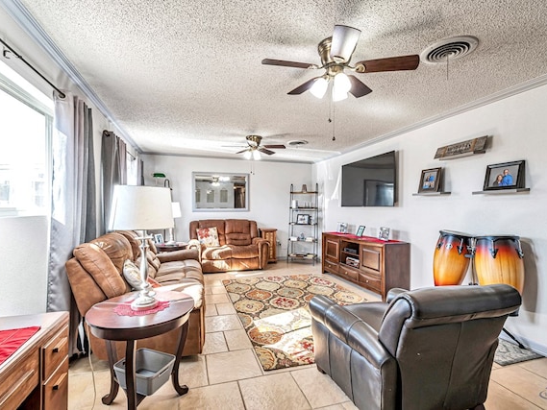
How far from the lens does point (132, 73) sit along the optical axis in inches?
94.4

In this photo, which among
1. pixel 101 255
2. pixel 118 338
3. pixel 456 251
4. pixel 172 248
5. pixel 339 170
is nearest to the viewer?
pixel 118 338

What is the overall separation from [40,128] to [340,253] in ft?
14.3

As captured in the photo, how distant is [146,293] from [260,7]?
6.35 ft

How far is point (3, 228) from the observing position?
163 centimetres

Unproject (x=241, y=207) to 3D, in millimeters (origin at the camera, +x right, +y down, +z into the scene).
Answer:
(-745, 68, 6498)

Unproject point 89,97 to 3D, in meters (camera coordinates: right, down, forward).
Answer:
(-1.87, -1.10, 2.81)

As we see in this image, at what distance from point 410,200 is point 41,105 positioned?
13.9 feet

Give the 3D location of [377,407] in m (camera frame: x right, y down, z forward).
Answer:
(0.55, 1.09, 1.51)

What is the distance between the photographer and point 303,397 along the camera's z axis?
191 cm

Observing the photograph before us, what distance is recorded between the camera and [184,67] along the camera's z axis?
90.4 inches

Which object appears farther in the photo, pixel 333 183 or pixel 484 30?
pixel 333 183

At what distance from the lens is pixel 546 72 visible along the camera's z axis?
7.80 feet

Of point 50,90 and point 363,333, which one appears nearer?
point 363,333

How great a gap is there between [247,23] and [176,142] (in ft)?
11.6

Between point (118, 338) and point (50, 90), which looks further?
point (50, 90)

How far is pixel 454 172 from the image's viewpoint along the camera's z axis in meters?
3.35

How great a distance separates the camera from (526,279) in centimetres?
258

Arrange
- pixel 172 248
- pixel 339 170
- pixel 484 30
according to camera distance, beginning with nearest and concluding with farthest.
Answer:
pixel 484 30 < pixel 172 248 < pixel 339 170

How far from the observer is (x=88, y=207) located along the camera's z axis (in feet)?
8.54

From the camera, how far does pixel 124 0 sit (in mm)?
1541

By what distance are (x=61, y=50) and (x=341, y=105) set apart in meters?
2.59

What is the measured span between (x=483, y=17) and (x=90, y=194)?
3280 millimetres
